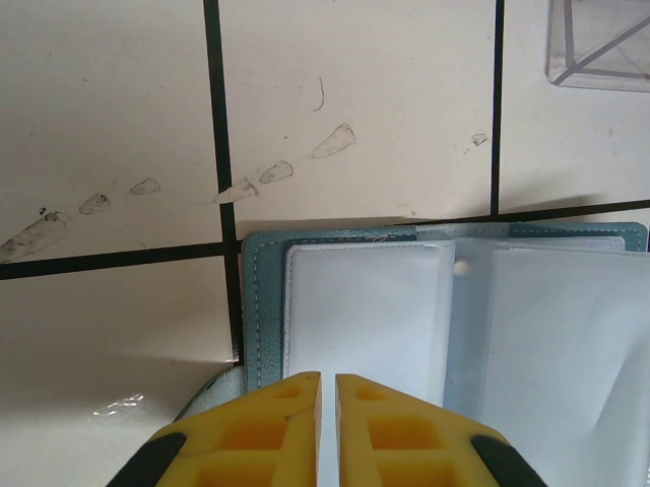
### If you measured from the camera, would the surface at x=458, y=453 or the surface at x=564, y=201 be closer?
surface at x=458, y=453

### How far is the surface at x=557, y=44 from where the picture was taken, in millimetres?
151

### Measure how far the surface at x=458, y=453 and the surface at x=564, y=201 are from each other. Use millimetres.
143

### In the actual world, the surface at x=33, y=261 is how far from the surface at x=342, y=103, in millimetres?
95

